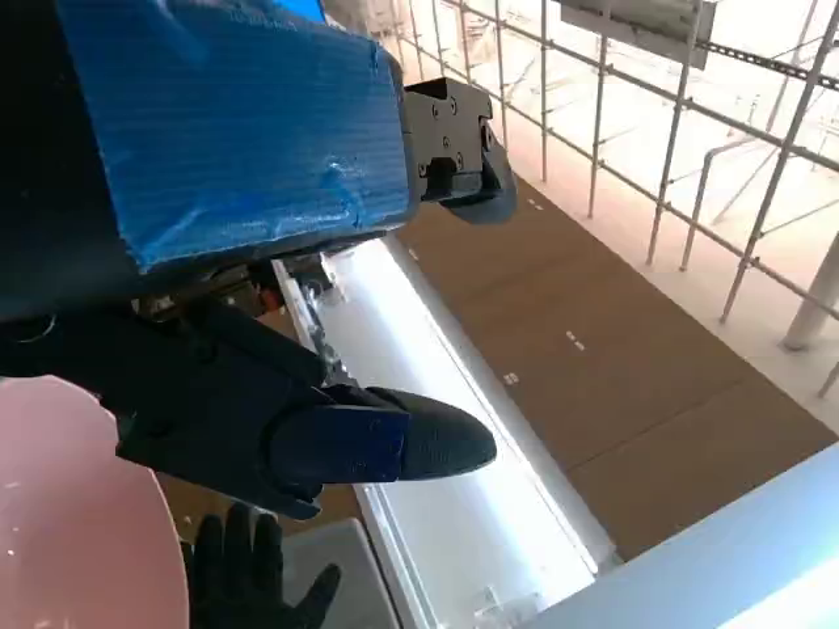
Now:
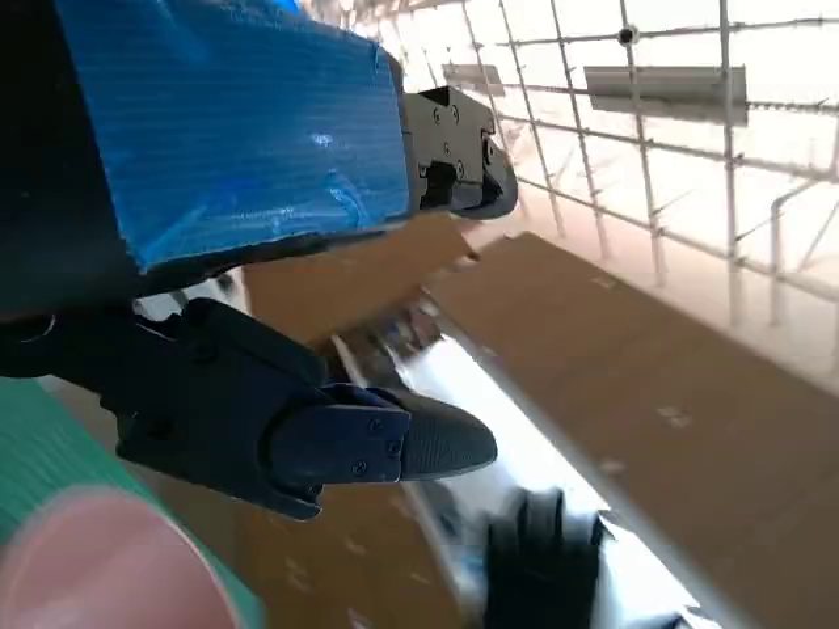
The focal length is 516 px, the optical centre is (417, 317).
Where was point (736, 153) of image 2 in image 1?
[686, 96]
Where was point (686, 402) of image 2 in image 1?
[590, 330]
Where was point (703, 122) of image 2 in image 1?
[664, 56]
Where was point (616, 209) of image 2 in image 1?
[564, 133]
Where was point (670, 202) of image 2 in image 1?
[615, 135]
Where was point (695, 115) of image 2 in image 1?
[658, 48]
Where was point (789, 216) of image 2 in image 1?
[718, 169]
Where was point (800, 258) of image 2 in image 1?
[718, 211]
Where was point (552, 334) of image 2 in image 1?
[480, 249]
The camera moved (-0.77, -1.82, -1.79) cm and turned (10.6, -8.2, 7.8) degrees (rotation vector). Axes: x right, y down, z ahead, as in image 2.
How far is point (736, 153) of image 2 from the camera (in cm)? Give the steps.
In image 1: (686, 96)
Lens distortion: small
With the camera's turn undone = (686, 96) rotated by (-10.6, 8.2, -7.8) degrees = (737, 149)
Disparity in y = 149 - 153 = -4 px, too small to triangulate
Depth by eye ~ 249.7 cm
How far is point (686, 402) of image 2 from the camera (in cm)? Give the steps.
In image 1: (590, 330)
Lens distortion: small
With the camera's turn undone = (590, 330) rotated by (-10.6, 8.2, -7.8) degrees = (688, 400)
Disparity in x = 688 - 686 = 2 px, too small to triangulate
Depth by eye ~ 206.3 cm
